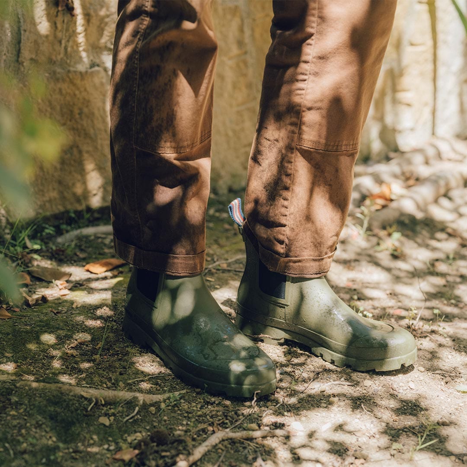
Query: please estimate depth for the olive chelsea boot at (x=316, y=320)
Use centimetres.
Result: 119.1
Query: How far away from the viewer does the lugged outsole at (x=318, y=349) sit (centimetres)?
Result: 120.2
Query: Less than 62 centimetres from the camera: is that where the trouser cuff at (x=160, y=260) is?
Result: No.
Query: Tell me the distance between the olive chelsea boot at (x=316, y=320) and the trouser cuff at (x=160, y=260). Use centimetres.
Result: 26.5
